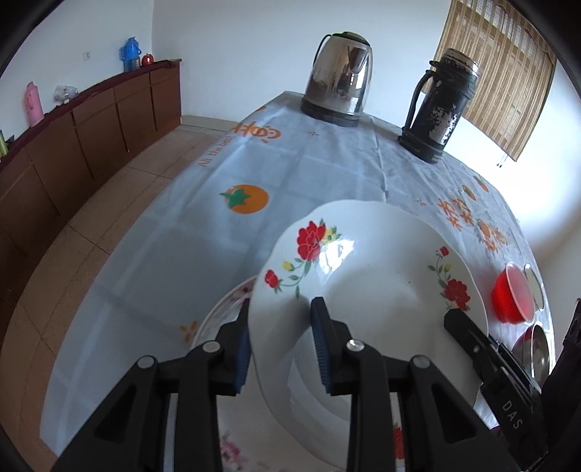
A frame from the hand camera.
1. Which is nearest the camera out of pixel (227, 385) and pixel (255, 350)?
pixel (227, 385)
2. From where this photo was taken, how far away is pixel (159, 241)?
about 206 millimetres
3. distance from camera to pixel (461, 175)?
about 498 millimetres
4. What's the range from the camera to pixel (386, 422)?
about 41 millimetres
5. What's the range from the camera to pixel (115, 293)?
about 163 millimetres
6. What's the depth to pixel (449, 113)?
about 343 millimetres
